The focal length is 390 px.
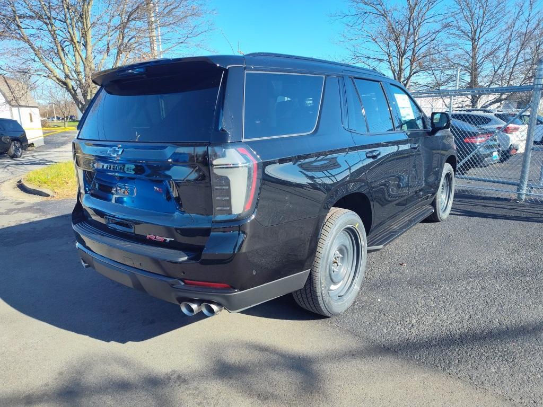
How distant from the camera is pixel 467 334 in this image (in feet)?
9.53

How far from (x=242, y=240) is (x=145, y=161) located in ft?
2.59

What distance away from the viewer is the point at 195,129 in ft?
7.77

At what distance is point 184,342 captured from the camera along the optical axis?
9.68ft

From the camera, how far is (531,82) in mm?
15727

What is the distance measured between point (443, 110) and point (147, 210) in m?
14.8

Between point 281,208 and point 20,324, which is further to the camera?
point 20,324

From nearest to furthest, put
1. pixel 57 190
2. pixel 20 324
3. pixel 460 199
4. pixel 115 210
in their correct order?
pixel 115 210 < pixel 20 324 < pixel 460 199 < pixel 57 190

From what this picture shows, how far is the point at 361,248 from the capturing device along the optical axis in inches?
134

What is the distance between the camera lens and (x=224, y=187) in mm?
2203

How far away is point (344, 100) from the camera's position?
3.27 metres

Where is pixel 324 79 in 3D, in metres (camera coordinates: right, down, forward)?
(0.43, -1.00, 3.12)

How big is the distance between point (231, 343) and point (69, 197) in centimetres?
674

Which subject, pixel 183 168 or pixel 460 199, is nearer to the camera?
pixel 183 168

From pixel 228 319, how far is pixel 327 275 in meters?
0.95

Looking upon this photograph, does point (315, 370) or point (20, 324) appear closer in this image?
point (315, 370)

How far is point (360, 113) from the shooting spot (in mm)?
3457

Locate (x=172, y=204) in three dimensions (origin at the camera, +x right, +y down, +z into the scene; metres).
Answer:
(-0.61, 0.00, 2.41)

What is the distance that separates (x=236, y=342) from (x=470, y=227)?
13.5 ft

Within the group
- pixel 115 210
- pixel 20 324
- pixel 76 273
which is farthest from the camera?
pixel 76 273

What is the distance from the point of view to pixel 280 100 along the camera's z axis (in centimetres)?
271

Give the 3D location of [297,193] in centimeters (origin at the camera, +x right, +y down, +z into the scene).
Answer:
(17, -6, 255)

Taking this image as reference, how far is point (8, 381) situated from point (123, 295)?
48.4 inches
